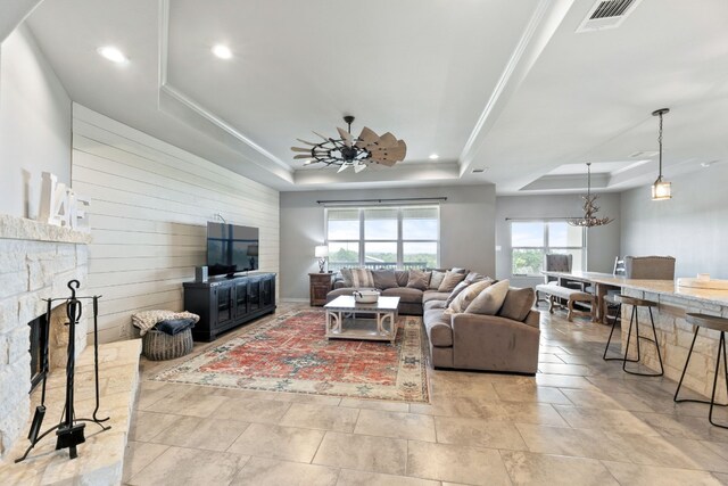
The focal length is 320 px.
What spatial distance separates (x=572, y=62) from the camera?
91.1 inches

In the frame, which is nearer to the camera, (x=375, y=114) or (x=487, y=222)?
(x=375, y=114)

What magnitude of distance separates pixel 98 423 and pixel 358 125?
153 inches

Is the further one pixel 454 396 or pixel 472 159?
pixel 472 159

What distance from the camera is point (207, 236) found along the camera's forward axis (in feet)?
15.1

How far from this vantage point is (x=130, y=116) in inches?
134

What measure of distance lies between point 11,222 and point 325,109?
3043 millimetres

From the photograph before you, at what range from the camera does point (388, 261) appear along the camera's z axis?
24.3 feet

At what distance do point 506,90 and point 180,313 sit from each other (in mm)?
4244

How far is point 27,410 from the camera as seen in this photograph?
1.68 m

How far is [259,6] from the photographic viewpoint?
7.19 feet

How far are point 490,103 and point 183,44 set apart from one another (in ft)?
9.84

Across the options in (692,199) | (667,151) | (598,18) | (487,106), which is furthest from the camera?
(692,199)

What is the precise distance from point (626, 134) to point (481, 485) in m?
4.13

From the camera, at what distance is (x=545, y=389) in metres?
2.85

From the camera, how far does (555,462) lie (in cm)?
188

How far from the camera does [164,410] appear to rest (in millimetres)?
2453

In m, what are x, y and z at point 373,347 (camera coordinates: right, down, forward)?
(0.12, 1.28, 3.96)

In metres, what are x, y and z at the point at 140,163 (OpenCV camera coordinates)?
(-2.63, -0.94, 3.83)

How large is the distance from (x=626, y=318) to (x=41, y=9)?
5786 mm

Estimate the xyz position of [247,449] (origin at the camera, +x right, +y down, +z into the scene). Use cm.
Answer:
(-72, 127, 201)

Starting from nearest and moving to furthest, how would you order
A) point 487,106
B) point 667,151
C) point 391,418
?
1. point 391,418
2. point 487,106
3. point 667,151
